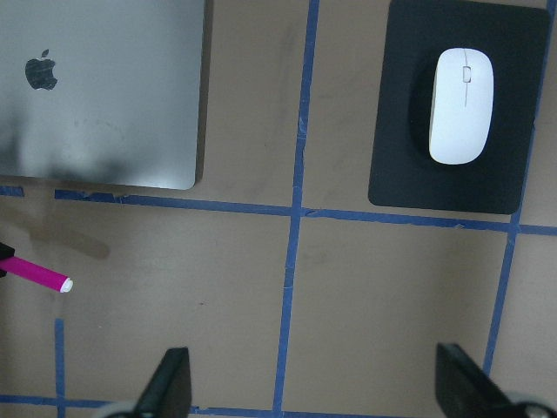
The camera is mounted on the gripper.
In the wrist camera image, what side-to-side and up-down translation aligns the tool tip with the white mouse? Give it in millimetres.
right 162 mm, then up 150 mm
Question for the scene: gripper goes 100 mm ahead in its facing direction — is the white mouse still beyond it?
yes
